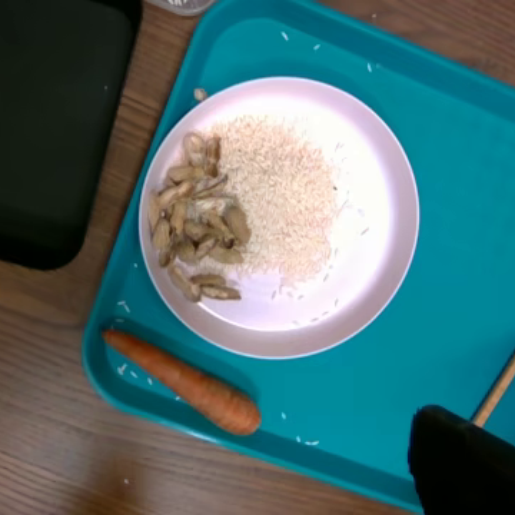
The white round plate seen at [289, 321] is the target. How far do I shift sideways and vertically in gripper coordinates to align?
right: 6.8 centimetres, down: 11.5 centimetres
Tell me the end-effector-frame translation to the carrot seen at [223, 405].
right: 2.0 centimetres, down: 15.9 centimetres, forward: 17.2 centimetres
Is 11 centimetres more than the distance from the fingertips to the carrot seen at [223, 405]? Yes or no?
no
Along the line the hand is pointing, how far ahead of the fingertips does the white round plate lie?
21.0 centimetres
